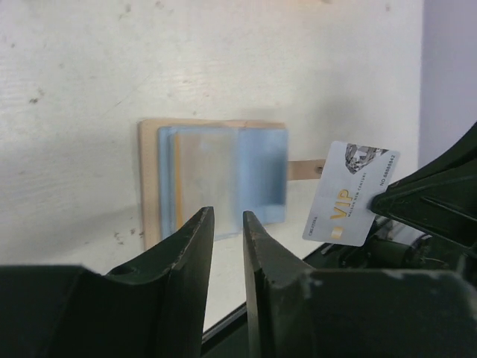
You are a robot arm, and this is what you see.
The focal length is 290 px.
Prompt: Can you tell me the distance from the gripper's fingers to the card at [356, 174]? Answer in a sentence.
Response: Measured from the fingertips, the card at [356, 174] is 12.4 centimetres away.

